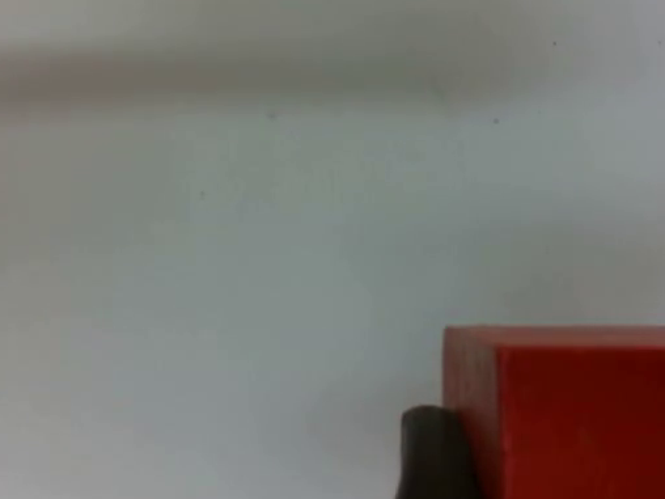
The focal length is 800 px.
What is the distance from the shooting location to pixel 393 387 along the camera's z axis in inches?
13.23

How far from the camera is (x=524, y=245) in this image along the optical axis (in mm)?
356

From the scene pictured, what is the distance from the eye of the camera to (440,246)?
0.351 m

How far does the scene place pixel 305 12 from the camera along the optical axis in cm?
36.3

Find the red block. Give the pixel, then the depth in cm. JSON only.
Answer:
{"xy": [597, 427], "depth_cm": 8.8}

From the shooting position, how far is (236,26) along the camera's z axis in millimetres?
357

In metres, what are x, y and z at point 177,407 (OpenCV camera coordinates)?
(-0.063, 0.064, 0.322)

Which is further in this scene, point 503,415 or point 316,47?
point 316,47

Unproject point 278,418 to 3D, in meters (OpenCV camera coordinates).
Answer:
(-0.022, 0.069, 0.326)

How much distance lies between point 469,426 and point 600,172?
290mm

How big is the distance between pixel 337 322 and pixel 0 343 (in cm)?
13.5

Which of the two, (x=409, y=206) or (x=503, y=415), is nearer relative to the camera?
(x=503, y=415)

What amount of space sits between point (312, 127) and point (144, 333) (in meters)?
0.115

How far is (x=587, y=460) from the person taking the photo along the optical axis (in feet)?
0.287

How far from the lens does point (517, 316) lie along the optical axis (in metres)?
0.350

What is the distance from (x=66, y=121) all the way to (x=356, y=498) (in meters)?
0.198

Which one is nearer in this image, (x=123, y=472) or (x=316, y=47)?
(x=123, y=472)

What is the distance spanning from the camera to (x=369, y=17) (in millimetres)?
367
